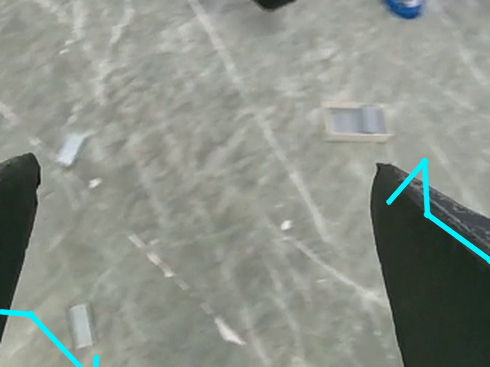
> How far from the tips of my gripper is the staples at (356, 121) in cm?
~34.1cm.
